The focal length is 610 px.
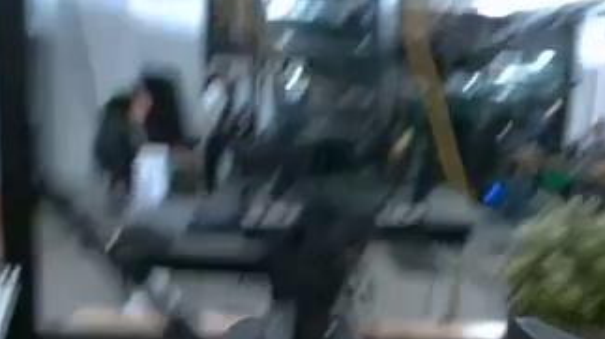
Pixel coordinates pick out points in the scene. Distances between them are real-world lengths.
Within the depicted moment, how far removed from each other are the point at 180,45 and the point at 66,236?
3421 millimetres

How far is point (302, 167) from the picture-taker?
631 mm

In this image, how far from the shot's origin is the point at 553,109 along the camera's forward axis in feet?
14.388

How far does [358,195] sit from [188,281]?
0.556m

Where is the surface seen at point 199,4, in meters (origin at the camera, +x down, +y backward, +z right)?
(-1.036, -4.042, -0.646)

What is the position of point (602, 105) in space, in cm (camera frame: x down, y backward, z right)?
(-45.9, -432.2, 216.9)

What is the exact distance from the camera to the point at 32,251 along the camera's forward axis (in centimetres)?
73.5

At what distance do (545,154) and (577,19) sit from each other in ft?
3.152

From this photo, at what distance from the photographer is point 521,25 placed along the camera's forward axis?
171.88 inches

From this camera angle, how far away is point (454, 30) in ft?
14.621

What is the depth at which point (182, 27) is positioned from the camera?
4.056 m

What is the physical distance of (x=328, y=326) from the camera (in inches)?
29.88

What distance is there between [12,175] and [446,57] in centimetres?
410.1

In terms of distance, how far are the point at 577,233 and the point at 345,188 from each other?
0.254 meters

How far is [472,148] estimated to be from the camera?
176.79 inches

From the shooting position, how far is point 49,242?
76.4 cm

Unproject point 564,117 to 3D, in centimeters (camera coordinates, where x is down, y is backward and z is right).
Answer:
(-37.9, -437.1, 191.4)
